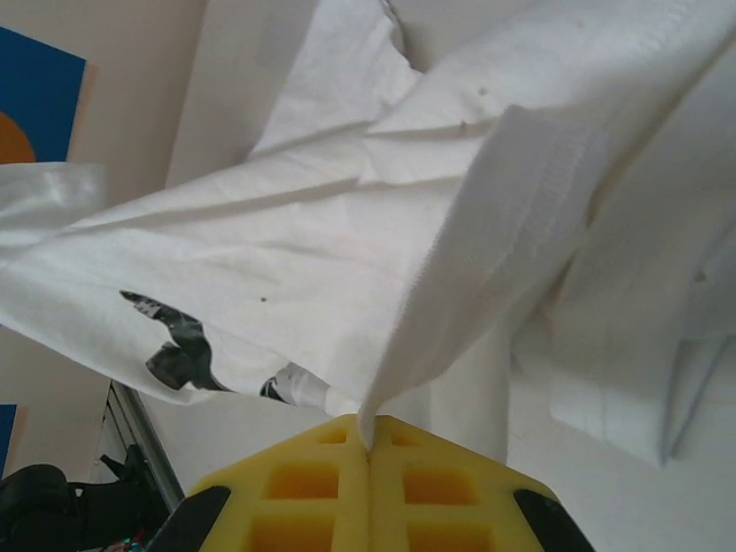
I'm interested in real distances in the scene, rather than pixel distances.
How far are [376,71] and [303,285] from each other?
144mm

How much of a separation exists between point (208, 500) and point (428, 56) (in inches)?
10.18

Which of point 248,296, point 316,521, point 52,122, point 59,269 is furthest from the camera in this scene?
point 52,122

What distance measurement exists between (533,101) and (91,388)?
82.5 cm

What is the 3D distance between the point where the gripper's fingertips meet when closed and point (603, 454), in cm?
10.5

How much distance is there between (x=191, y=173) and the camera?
60.0 cm

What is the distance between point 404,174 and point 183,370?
267 millimetres

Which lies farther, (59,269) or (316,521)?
(59,269)

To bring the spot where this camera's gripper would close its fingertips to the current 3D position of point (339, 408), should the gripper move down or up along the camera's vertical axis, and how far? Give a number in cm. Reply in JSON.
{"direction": "down", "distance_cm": 4.2}

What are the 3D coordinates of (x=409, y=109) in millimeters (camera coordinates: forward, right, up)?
(185, 18, 68)

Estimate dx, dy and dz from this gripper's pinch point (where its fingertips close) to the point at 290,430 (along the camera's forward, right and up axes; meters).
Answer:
(0.213, -0.053, -0.072)

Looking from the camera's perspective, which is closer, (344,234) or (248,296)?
(344,234)

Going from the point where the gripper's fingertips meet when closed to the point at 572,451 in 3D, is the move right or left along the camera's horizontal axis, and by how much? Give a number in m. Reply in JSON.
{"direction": "right", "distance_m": 0.074}

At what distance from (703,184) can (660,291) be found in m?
0.036

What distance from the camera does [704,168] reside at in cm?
14.0

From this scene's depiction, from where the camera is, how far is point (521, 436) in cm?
17.9

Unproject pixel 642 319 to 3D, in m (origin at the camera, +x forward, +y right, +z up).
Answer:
(0.149, 0.092, -0.014)

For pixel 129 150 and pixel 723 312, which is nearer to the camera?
pixel 723 312

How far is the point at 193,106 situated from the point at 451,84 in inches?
22.56

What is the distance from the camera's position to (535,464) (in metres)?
0.173

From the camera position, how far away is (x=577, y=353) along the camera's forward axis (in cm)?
16.5

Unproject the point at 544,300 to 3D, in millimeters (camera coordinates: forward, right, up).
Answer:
(174, 69, -9)

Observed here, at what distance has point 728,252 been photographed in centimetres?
13.7

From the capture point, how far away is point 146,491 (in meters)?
0.511

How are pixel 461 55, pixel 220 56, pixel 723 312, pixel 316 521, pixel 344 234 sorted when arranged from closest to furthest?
pixel 316 521 → pixel 723 312 → pixel 461 55 → pixel 344 234 → pixel 220 56

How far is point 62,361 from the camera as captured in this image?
0.712 meters

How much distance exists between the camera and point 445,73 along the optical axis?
172mm
